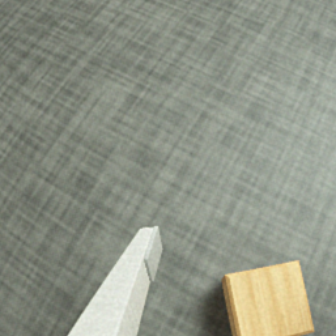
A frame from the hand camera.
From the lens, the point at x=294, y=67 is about 188mm away.
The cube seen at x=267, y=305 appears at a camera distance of 122mm.
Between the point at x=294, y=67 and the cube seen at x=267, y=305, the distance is 126mm.
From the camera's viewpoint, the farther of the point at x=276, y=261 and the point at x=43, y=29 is the point at x=43, y=29.
